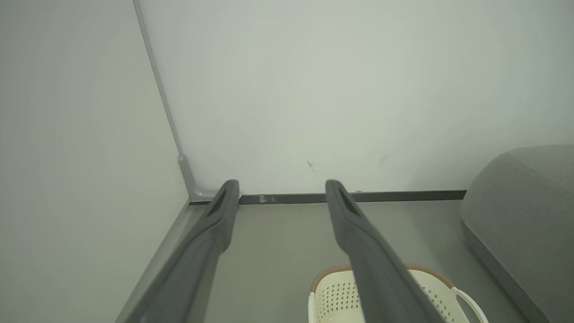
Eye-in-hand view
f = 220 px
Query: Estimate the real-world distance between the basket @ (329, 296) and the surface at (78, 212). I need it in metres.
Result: 0.588
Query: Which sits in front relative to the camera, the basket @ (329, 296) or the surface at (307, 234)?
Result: basket @ (329, 296)
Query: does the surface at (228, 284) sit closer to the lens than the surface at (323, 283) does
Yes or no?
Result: No.
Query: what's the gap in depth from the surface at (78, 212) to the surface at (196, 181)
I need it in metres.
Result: 0.494
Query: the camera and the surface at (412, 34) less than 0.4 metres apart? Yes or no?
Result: No.
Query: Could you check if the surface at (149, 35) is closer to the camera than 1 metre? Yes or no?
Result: Yes.
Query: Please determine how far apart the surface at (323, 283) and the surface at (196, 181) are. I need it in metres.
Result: 0.676
